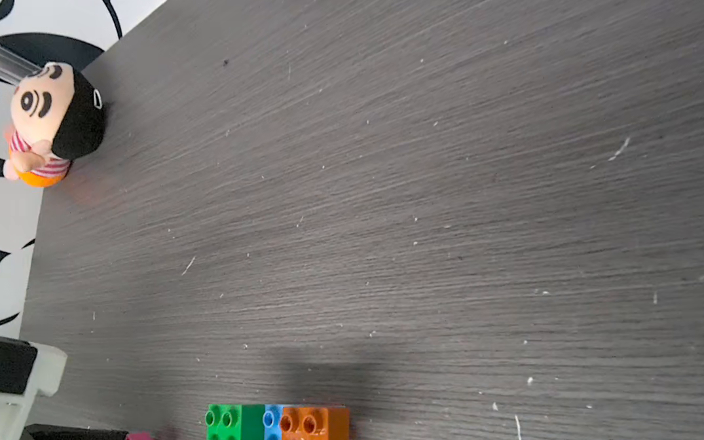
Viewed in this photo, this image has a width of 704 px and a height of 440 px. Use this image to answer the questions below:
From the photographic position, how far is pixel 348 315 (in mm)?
289

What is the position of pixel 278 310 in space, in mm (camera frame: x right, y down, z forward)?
(-57, 65, 328)

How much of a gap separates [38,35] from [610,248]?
830mm

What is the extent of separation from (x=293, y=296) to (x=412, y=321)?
10.1cm

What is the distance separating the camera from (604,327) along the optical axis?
0.204 m

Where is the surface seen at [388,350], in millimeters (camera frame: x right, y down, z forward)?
(21, 76, 265)

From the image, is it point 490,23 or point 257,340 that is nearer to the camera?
point 490,23

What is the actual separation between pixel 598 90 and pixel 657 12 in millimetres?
39

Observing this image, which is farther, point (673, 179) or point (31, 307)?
point (31, 307)

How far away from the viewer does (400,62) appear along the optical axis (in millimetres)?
320

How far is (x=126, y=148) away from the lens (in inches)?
21.92

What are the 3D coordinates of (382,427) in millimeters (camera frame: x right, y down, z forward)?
(17, 116, 253)

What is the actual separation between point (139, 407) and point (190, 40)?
37.8 cm

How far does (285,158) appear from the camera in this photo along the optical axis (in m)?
0.366

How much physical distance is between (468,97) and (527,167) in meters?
0.059

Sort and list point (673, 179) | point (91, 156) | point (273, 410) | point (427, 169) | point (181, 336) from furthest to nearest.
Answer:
point (91, 156)
point (181, 336)
point (427, 169)
point (273, 410)
point (673, 179)

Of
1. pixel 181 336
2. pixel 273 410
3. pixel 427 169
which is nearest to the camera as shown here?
pixel 273 410

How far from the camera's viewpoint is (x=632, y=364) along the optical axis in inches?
7.64

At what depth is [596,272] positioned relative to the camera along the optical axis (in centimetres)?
21.2

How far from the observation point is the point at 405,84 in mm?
312

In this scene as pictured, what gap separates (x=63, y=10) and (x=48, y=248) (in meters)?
0.324

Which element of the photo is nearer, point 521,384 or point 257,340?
point 521,384

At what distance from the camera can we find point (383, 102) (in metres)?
0.320
